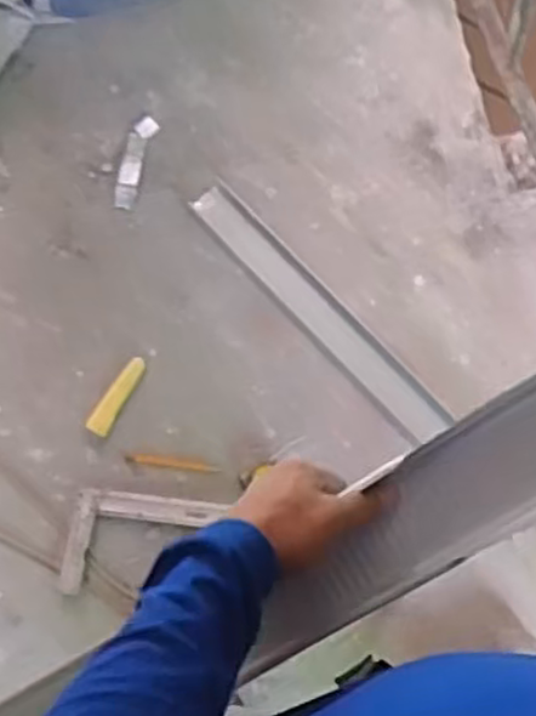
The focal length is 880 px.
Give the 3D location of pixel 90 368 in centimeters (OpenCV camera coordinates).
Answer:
(-27.4, 1.7, 138.1)

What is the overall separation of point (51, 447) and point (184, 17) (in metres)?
0.75

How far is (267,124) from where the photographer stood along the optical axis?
1.48 m

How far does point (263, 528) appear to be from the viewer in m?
0.51

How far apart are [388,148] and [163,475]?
2.105 feet

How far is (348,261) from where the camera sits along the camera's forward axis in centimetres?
140.8

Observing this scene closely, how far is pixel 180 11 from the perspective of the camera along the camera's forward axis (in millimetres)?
1521

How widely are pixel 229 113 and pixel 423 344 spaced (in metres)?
0.51

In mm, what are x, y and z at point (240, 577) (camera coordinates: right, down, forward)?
(-15, 121, 480)

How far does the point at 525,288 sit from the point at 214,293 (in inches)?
19.14

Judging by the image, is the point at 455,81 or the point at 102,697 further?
the point at 455,81

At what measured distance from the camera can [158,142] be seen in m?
1.50

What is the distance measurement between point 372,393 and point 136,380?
0.36 metres

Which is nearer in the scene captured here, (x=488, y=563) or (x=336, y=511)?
(x=336, y=511)

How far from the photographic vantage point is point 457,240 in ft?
4.61

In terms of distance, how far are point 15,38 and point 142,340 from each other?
56.3cm

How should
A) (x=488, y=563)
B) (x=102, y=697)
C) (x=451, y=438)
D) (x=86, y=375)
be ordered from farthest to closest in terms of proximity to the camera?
(x=86, y=375)
(x=488, y=563)
(x=451, y=438)
(x=102, y=697)

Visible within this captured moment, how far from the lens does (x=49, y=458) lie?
1.33 m

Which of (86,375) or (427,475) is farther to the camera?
(86,375)

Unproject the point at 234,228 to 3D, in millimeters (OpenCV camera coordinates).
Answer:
(-52, -204, 1423)

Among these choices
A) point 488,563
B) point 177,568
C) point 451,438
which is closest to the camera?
point 177,568

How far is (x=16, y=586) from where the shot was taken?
4.179 ft

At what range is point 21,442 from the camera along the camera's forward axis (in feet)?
4.42
